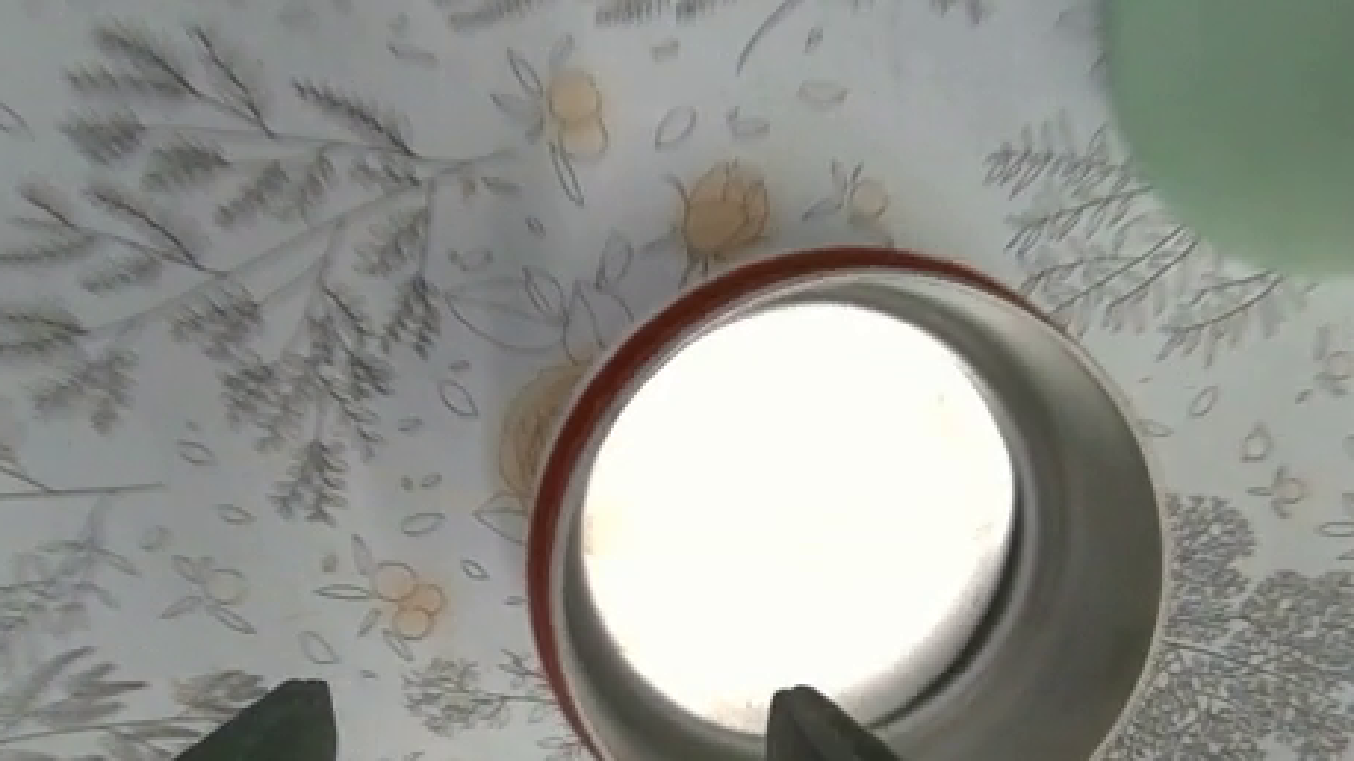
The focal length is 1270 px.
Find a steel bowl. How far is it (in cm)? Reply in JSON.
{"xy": [845, 514], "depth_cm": 27.3}
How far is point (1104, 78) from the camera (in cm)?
25.9
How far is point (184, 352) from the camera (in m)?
0.263
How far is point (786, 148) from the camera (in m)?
0.259
